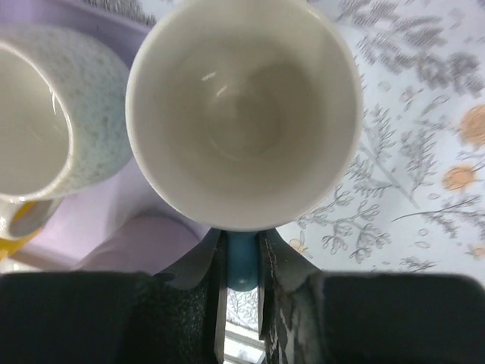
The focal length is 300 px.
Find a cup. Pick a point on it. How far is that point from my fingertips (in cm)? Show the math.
Where the fingertips would meet: at (243, 222), depth ~ 14.9 cm
Cup: at (258, 57), depth ~ 12.6 cm
Ahead = object depth - fingertip depth = 12.6 - 14.9 = -2.3 cm
Right of the fingertips ~ 0.6 cm
Down from the fingertips ~ -7.3 cm
Total distance = sqrt(ahead**2 + right**2 + down**2) = sqrt((-2.3)**2 + 0.6**2 + (-7.3)**2) = 7.7 cm
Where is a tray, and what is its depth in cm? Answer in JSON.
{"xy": [89, 215], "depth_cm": 25.0}
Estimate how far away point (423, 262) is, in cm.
24.0
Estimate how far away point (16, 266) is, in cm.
27.9
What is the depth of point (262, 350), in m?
0.287
